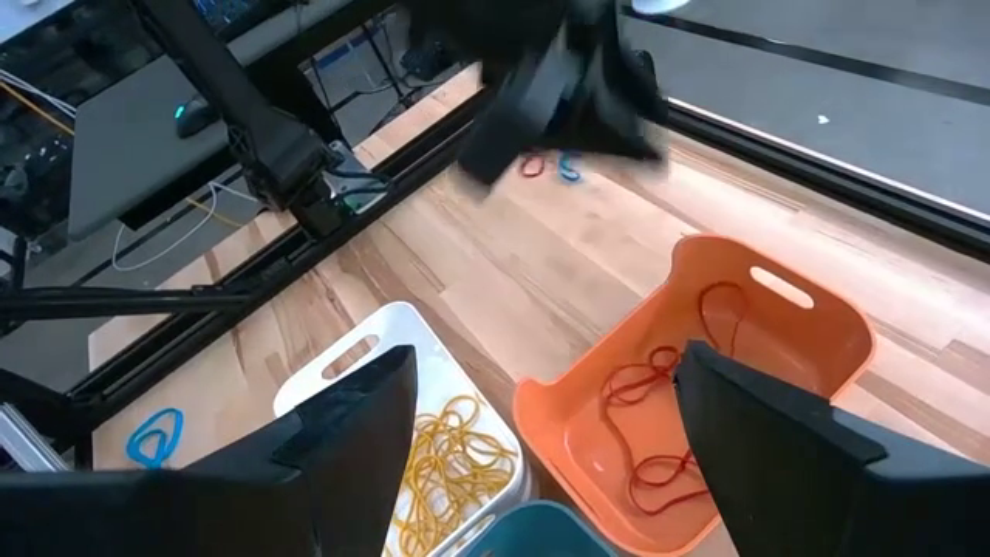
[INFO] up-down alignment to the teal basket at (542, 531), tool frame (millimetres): down 199
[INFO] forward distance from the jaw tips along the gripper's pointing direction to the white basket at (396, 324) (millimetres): 296
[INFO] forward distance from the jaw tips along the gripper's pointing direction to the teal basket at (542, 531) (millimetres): 140
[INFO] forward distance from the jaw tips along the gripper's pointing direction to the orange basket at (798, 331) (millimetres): 226
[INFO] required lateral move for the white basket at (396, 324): left
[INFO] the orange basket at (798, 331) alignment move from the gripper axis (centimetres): right 20, down 11
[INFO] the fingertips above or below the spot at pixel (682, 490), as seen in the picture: above
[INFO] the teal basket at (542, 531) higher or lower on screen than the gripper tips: lower
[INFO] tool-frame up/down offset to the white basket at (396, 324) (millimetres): down 133
